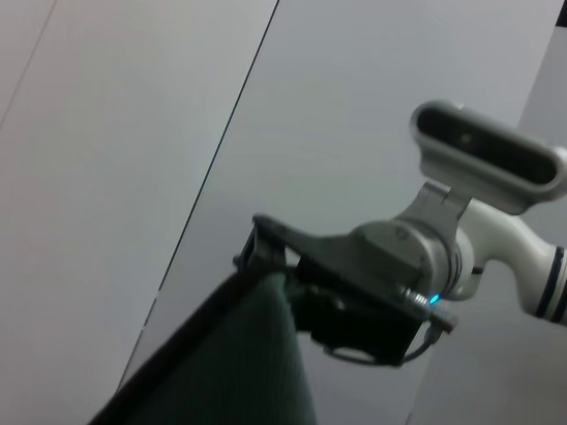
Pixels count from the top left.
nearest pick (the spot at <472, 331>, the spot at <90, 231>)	The spot at <90, 231>
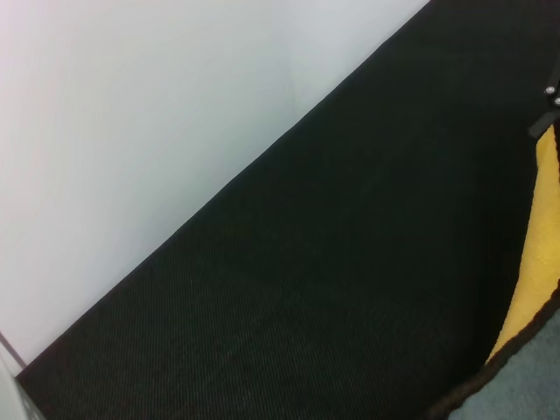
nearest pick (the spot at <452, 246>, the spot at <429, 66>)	The spot at <452, 246>
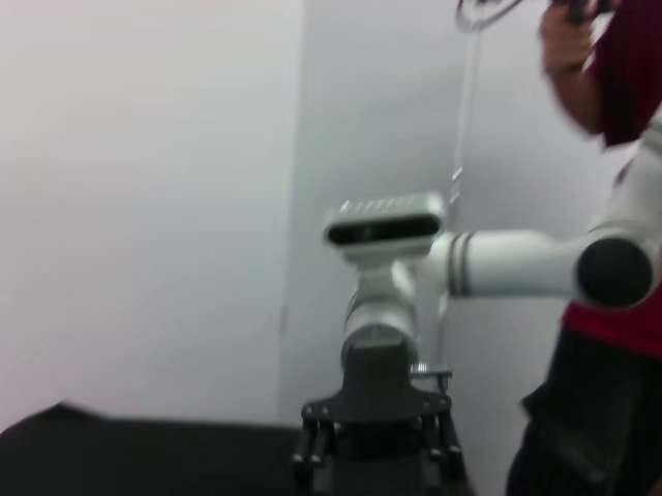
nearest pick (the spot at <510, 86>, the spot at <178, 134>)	The spot at <178, 134>
